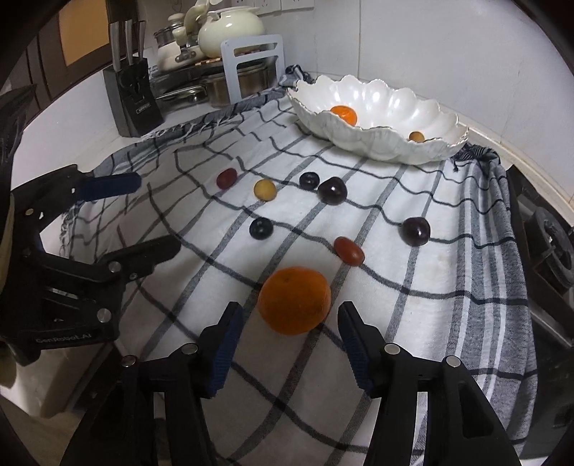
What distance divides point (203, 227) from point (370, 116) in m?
0.35

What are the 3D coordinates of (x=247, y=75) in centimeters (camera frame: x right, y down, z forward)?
(-9.4, -37.2, 36.9)

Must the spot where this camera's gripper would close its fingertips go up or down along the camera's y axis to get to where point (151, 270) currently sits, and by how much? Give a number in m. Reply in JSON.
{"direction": "up", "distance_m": 0.023}

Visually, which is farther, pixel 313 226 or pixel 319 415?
pixel 313 226

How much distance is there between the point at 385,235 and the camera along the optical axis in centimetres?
18.9

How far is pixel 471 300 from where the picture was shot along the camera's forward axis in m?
0.13

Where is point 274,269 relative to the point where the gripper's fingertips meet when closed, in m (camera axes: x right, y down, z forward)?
(-0.014, -0.018, 0.049)

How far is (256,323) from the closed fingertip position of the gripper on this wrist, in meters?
0.04

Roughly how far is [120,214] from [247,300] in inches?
9.13

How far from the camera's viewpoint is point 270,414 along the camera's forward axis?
0.11 m

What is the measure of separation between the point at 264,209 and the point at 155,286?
13.0cm

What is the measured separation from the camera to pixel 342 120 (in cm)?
19.9

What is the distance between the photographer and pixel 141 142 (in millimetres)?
359

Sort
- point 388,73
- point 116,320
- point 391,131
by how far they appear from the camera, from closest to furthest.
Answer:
point 116,320 → point 391,131 → point 388,73

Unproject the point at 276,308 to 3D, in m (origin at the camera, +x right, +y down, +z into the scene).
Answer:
(-0.008, 0.036, 0.125)

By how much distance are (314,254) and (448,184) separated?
21.9 cm

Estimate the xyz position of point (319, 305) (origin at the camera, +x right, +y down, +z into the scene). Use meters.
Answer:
(0.017, 0.034, 0.124)

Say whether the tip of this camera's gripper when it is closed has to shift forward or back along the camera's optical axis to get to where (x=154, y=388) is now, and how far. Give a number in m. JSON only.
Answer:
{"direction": "back", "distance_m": 0.072}

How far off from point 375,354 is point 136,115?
619 mm

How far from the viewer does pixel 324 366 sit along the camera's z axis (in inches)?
5.16

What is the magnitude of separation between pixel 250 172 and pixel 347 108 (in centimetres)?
18.2

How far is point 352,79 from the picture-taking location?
335 mm

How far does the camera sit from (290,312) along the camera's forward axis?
4.82 inches

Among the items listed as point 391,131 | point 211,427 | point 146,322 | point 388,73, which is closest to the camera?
point 211,427

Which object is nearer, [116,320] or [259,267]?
[116,320]

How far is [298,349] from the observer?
0.458 feet

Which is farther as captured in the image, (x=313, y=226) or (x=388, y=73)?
(x=388, y=73)
